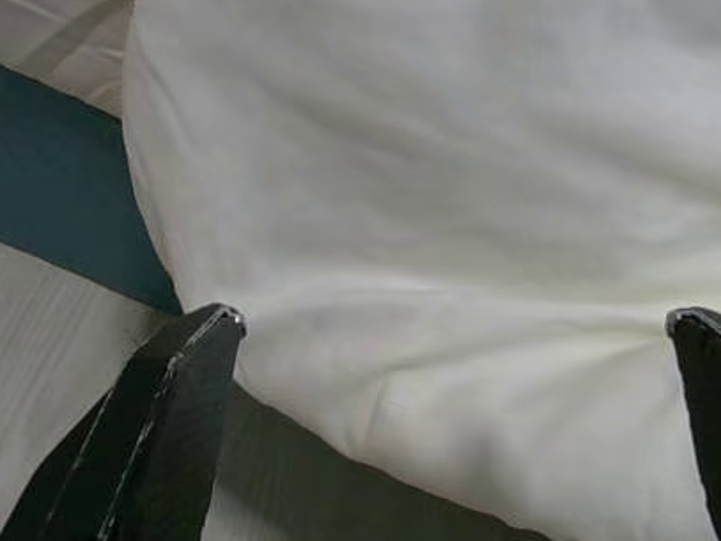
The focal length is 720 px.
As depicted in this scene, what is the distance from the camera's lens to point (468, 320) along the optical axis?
0.220 meters

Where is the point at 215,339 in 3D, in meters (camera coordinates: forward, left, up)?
(0.100, 0.020, -0.009)

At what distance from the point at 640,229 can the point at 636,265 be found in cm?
1.2

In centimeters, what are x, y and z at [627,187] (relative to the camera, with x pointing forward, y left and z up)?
(19.0, -7.3, 2.3)

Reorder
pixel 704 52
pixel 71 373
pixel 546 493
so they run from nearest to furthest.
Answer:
pixel 704 52 → pixel 546 493 → pixel 71 373

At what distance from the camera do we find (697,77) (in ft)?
0.575

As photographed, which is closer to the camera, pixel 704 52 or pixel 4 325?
pixel 704 52

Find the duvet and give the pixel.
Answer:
(550,151)

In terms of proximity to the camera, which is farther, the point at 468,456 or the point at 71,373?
the point at 71,373

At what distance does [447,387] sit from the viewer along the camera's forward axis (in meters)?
0.229

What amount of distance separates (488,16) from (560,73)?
2.3cm

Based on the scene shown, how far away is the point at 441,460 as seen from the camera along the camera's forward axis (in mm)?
240

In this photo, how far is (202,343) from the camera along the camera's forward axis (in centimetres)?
9.5

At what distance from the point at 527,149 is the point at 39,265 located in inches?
17.06

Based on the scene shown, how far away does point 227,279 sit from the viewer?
241 millimetres

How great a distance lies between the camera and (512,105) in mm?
186

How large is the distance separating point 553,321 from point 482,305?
0.022 m

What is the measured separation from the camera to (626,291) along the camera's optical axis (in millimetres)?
208
